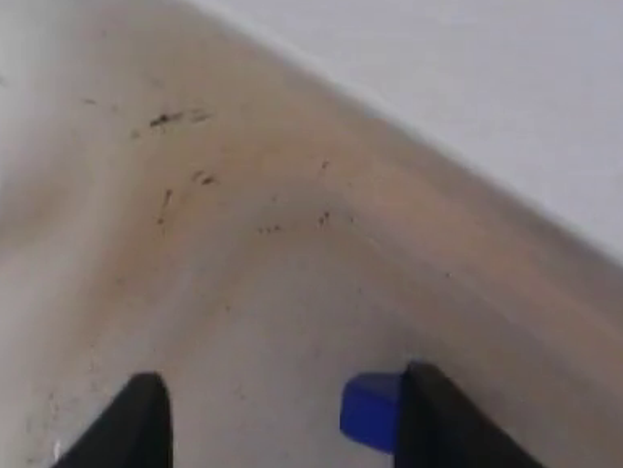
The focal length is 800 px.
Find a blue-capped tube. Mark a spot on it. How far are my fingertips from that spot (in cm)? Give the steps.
Where the fingertips would meet: pixel (290, 437), depth ≈ 12.0 cm
Blue-capped tube: pixel (369, 413), depth ≈ 22.9 cm
Ahead = object depth − fingertip depth = 22.9 − 12.0 = 10.9 cm
Right of the fingertips ≈ 2.4 cm
Down from the fingertips ≈ 2.4 cm
Straight-line distance = √(ahead² + right² + down²) = √(10.9² + 2.4² + 2.4²) = 11.4 cm
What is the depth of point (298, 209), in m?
0.245
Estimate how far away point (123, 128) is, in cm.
24.9
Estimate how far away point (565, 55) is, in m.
0.230
